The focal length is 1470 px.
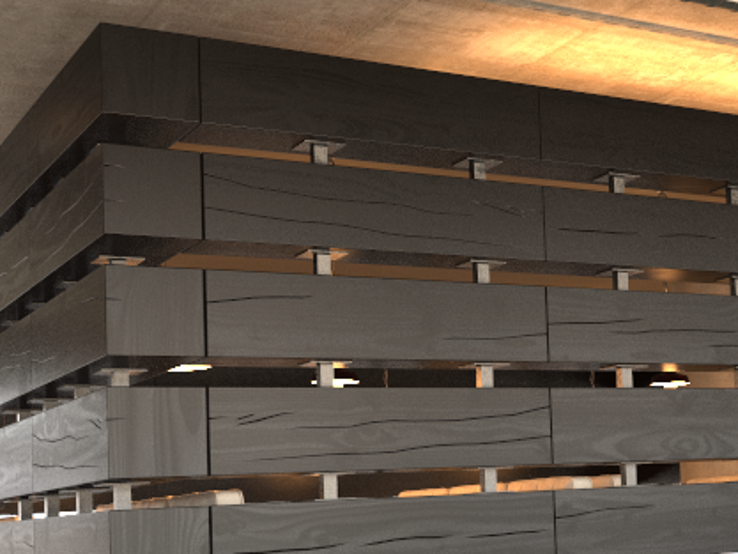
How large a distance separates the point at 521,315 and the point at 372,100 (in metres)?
0.92

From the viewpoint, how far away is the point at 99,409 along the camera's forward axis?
521 centimetres

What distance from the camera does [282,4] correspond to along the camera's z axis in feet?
20.2

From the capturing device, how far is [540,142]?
5.80 meters

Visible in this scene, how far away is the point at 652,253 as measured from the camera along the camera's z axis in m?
5.89

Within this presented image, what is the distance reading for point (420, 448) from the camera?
5441 millimetres

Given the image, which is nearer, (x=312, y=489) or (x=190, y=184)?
(x=190, y=184)

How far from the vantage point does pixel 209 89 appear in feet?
17.7

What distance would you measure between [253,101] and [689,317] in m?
1.81

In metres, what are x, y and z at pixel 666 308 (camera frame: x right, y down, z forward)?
(1.14, 0.11, 5.88)

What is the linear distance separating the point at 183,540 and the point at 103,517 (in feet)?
0.79

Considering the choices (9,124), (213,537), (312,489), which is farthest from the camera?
(312,489)

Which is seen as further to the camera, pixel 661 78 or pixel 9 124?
pixel 9 124

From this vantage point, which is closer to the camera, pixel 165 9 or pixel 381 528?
pixel 381 528

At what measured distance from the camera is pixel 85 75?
5.49 meters

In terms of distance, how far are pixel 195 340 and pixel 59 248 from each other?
2.71 feet

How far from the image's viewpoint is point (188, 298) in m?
5.26

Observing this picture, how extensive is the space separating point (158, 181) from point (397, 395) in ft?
3.37

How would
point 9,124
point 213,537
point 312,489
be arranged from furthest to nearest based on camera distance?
point 312,489 > point 9,124 > point 213,537

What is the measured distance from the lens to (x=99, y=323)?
5.23m

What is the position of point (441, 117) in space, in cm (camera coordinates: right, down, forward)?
(27, -58, 567)

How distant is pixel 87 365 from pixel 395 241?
1.06 m

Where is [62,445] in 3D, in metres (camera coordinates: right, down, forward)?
(-0.99, 0.60, 5.73)
